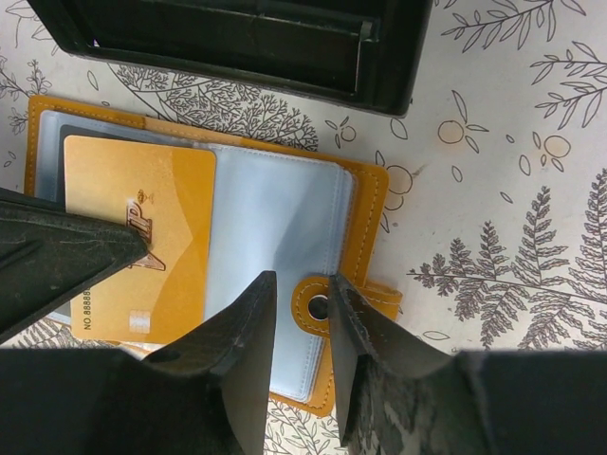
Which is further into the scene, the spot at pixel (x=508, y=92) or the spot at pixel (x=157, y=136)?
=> The spot at pixel (x=157, y=136).
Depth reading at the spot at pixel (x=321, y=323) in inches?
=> Around 6.1 in.
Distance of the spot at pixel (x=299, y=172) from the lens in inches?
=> Around 5.9 in.
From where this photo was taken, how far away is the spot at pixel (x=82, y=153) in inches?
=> Around 6.0 in.
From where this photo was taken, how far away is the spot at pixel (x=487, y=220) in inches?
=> Around 5.6 in.
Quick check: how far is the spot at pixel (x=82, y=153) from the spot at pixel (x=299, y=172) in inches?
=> Around 3.2 in.
